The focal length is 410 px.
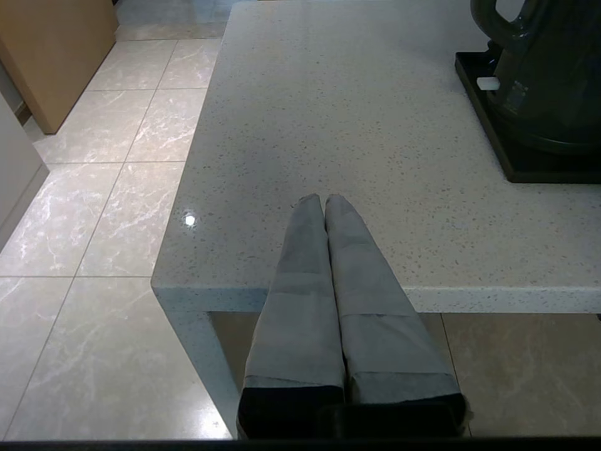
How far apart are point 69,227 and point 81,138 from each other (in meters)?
0.601

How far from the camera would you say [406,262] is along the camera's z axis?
35.0 cm

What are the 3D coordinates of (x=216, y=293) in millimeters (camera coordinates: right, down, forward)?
(-71, 56, 337)

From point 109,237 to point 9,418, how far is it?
637mm

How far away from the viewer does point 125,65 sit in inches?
94.41

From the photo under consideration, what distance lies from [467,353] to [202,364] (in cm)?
90.4

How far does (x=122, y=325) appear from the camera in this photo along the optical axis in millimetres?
1227

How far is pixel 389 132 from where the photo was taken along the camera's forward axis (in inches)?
18.56

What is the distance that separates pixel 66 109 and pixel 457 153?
6.963ft

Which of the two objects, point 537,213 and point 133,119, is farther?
point 133,119

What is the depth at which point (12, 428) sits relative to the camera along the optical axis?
3.372 ft

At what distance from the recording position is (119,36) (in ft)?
8.784

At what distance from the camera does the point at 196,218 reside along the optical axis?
382 millimetres

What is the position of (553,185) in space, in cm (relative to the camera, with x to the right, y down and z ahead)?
(25.1, -4.0, 41.4)

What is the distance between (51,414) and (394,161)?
1.136m

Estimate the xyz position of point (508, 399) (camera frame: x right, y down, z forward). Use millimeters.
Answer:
(524, 441, 1040)

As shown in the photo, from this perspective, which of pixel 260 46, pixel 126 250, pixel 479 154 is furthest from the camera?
pixel 126 250

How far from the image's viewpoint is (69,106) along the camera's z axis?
2047mm

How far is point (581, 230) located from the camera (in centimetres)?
37.4

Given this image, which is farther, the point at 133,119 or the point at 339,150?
the point at 133,119

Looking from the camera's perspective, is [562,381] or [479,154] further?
[562,381]

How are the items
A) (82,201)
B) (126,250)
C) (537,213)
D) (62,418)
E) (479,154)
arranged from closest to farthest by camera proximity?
(537,213) < (479,154) < (62,418) < (126,250) < (82,201)

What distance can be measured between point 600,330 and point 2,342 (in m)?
1.738
